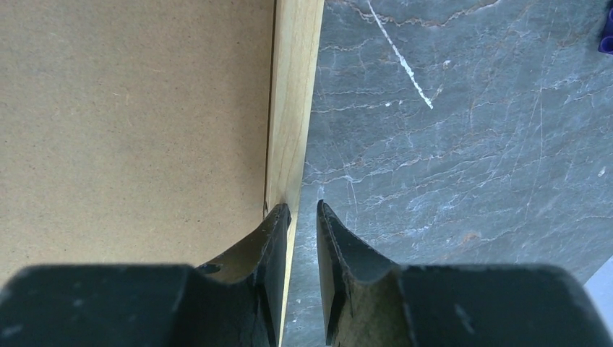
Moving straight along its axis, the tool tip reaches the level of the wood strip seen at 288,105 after 0.9 inches.
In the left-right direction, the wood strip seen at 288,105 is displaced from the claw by 0.2 inches left.
